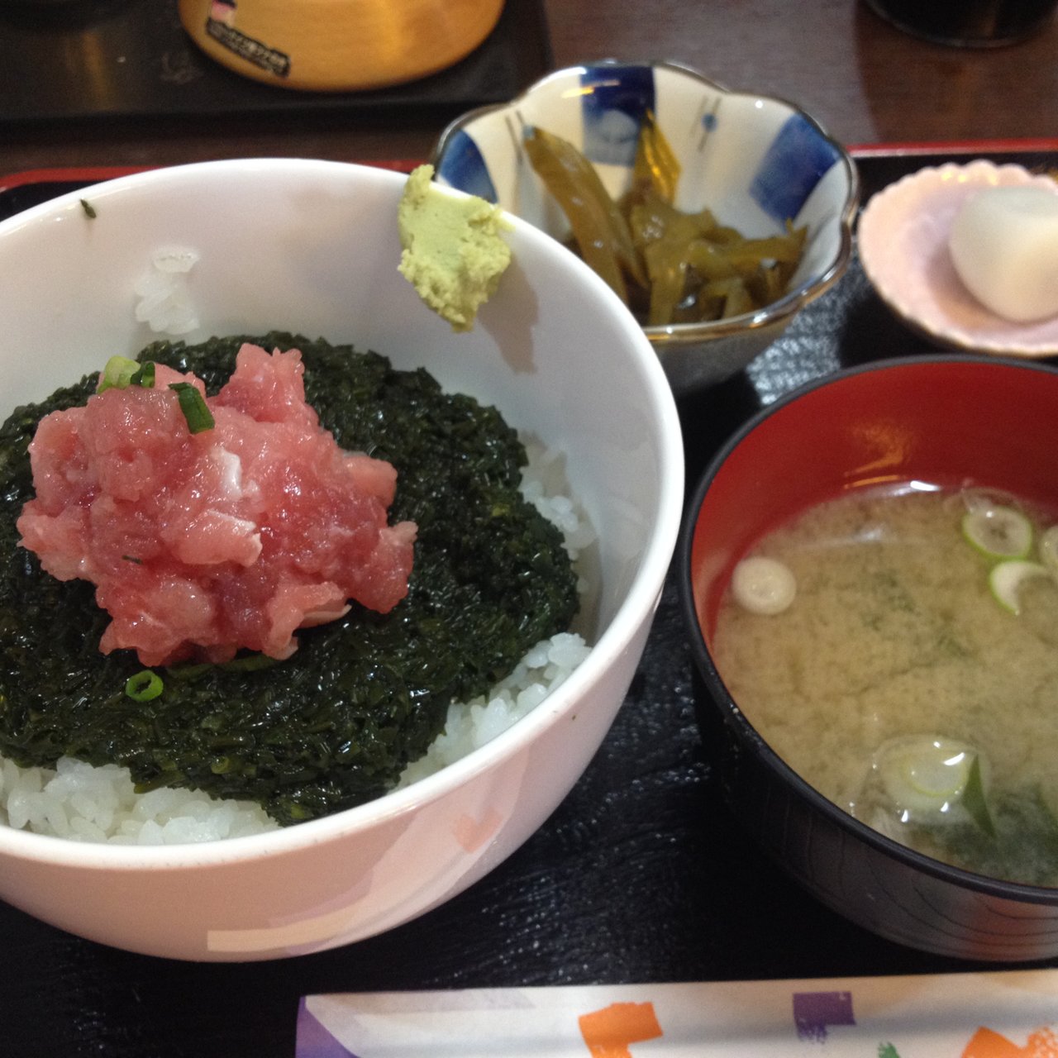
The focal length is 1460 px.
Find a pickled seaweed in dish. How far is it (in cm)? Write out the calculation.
Position in the image: (662, 238)
Endpoints: (525, 150), (770, 302)
Apparent size = √((770 - 525)² + (302 - 150)²) = 288 px
Real size ≈ 7.5 cm
Distance from the camera = focal length · real size / apparent size = 1460 · 7.5 / 288 = 38.0 cm
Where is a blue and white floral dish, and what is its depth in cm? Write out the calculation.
Position in the image: (715, 174)
Endpoints: (471, 111), (849, 251)
Apparent size = √((849 - 471)² + (251 - 111)²) = 403 px
Real size ≈ 10.8 cm
Distance from the camera = focal length · real size / apparent size = 1460 · 10.8 / 403 = 39.1 cm
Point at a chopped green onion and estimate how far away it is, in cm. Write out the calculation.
Position in the image: (978, 799)
Endpoints: (974, 758), (988, 836)
Apparent size = √((988 - 974)² + (836 - 758)²) = 79 px
Real size ≈ 1.5 cm
Distance from the camera = focal length · real size / apparent size = 1460 · 1.5 / 79 = 27.7 cm
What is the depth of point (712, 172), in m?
0.40
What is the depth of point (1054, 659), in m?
0.30
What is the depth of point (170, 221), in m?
0.29
